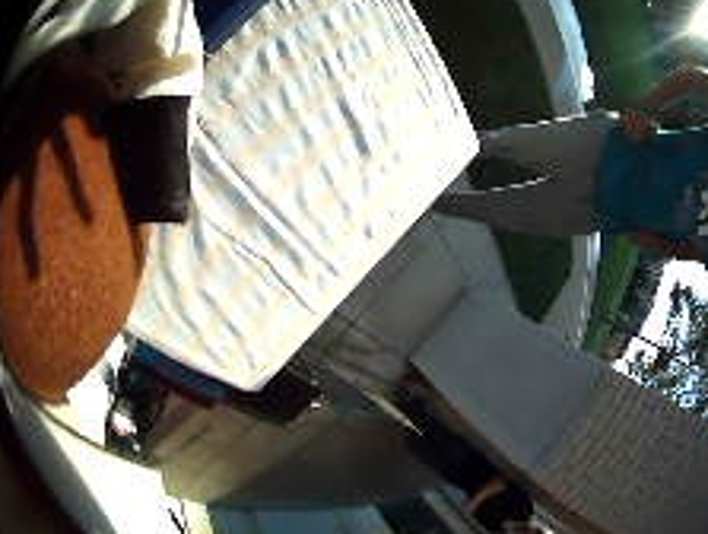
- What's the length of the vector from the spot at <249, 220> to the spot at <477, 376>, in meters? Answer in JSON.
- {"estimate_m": 1.671}
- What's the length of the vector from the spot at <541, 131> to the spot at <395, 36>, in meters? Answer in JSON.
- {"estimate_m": 0.614}
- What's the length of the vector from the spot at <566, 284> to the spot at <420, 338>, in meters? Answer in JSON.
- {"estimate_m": 2.827}
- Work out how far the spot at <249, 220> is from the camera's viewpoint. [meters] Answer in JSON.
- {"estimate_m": 0.339}
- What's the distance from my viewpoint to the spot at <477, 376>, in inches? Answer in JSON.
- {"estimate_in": 56.2}
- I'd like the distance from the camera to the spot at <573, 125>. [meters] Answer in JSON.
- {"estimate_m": 0.422}
